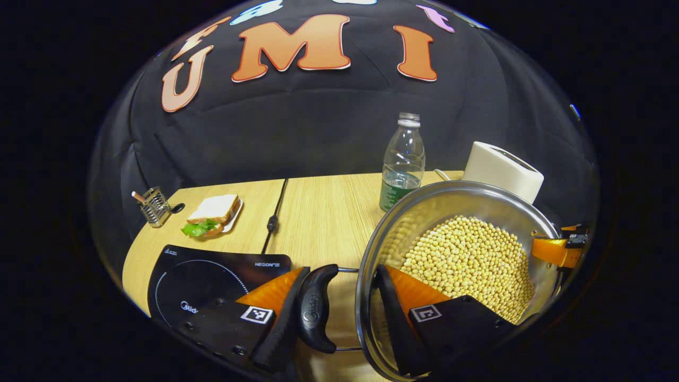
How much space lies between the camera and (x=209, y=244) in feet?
0.80

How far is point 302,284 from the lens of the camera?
0.11 metres

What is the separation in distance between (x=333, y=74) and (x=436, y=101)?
0.31 meters

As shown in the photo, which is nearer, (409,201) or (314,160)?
(409,201)

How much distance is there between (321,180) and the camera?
18.98 inches

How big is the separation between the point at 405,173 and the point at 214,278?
0.32 meters

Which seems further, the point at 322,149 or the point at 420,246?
the point at 322,149

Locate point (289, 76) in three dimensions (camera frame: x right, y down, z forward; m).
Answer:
(-0.127, -0.332, 0.314)

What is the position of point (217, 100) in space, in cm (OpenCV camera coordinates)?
(-36.0, -30.8, 31.7)

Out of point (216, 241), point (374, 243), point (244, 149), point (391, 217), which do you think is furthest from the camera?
point (244, 149)

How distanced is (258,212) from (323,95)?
1.189 feet

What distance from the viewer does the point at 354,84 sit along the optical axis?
34.4cm

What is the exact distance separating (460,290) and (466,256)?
0.167 ft

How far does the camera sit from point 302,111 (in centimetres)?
38.5

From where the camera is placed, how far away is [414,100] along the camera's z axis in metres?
0.37

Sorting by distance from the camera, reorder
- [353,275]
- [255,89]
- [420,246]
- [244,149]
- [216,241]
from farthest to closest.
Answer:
1. [244,149]
2. [255,89]
3. [216,241]
4. [353,275]
5. [420,246]

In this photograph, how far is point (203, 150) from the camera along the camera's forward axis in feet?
1.39

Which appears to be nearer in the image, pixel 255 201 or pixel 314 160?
pixel 255 201

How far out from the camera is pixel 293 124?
0.41m

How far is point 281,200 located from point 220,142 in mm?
312

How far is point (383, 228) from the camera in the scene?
13.4cm

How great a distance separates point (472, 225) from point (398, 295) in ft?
0.59

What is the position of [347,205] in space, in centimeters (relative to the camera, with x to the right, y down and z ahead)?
(1.7, 3.3, 37.5)
